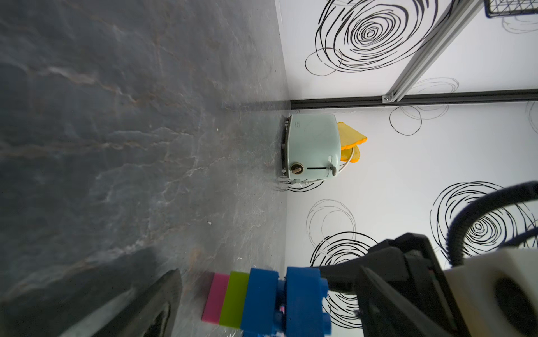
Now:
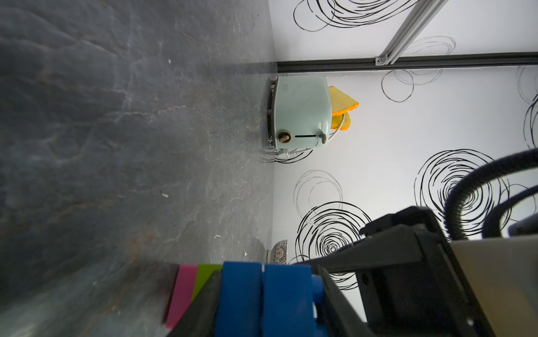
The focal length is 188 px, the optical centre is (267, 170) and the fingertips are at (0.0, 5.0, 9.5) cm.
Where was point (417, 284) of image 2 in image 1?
[404, 303]
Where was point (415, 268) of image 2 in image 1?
[402, 286]
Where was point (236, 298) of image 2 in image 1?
[261, 297]
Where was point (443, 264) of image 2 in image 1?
[431, 288]
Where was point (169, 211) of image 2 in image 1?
[211, 235]
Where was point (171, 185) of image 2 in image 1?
[213, 215]
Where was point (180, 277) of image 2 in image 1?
[214, 285]
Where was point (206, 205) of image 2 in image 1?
[233, 231]
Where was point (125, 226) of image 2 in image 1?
[189, 244]
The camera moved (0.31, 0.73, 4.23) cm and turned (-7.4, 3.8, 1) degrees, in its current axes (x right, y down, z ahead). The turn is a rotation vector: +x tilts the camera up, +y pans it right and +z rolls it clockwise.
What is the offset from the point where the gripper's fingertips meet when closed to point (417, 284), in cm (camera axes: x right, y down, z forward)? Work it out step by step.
Match in image 1: (404, 303)
Lens distortion: small
With the camera's turn undone = (404, 303) rotated by (7.4, -3.8, -1) degrees = (378, 263)
Disparity in x = 378 - 417 = -39 px
Pixels from centre = 378 - 267 = 111 px
Depth = (focal length * move right - pixels from centre * move ahead) / disparity = (188 * 0.31 - 111 * 4.23) / (-39) = (58.28 - 469.53) / (-39) = -411.25 / (-39) = 10.5 cm
Right of the camera: about 8.4 cm
Down from the camera: about 5.9 cm
From the fingertips = (right, down, depth) - fingertips = (8.4, 5.9, 10.5) - (0.0, 5.0, 9.5) = (8.4, 0.9, 1.0) cm
Would the fingertips close on that exact spot? no
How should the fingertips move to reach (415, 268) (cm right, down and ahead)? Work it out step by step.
Match in image 1: (402, 286)
Lens distortion: small
With the camera's turn undone = (402, 286) rotated by (7.4, -3.8, -1) degrees = (378, 249)
Disparity in x = 378 - 415 = -37 px
Pixels from centre = 378 - 267 = 111 px
Depth = (focal length * move right - pixels from centre * move ahead) / disparity = (188 * 0.31 - 111 * 4.23) / (-37) = (58.28 - 469.53) / (-37) = -411.25 / (-37) = 11.1 cm
Right of the camera: about 8.8 cm
Down from the camera: about 5.4 cm
From the fingertips = (right, down, depth) - fingertips = (8.8, 5.4, 11.1) - (0.0, 5.0, 9.5) = (8.8, 0.4, 1.6) cm
Would the fingertips close on that exact spot? no
